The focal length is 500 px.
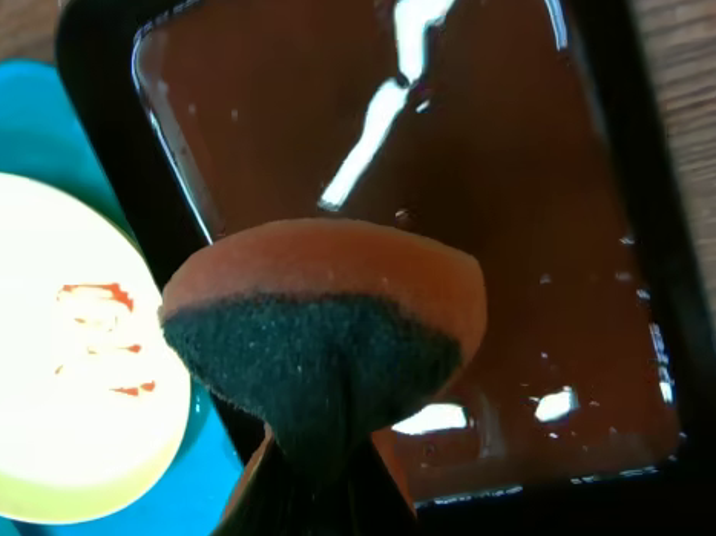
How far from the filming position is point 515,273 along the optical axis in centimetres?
21.3

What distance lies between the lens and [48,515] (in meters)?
0.281

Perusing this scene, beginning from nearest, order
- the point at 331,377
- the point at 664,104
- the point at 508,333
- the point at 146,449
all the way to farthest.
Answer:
the point at 331,377 < the point at 664,104 < the point at 508,333 < the point at 146,449

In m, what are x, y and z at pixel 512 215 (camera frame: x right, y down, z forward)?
(0.062, -0.021, 0.206)

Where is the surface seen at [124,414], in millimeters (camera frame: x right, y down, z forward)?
(-129, 81, 266)

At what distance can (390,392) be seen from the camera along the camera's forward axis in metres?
0.078

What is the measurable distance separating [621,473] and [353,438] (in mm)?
206

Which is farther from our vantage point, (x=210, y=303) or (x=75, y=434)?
(x=75, y=434)

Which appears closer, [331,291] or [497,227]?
[331,291]

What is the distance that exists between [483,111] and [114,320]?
8.02 inches

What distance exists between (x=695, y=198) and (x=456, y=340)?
163 mm

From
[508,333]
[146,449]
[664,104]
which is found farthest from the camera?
[146,449]

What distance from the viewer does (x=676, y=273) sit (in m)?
0.203

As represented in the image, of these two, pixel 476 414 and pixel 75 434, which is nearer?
pixel 476 414

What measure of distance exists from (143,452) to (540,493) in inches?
8.20

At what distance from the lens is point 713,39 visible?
0.181 m

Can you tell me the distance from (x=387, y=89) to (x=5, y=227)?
20.3cm

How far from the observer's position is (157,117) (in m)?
0.217

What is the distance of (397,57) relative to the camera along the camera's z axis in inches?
7.72

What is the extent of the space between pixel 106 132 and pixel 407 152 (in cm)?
13.7

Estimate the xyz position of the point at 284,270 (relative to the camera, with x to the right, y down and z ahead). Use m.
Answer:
(-0.012, 0.000, 0.079)

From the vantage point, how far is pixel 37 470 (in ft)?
0.942

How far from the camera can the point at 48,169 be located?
0.235 meters
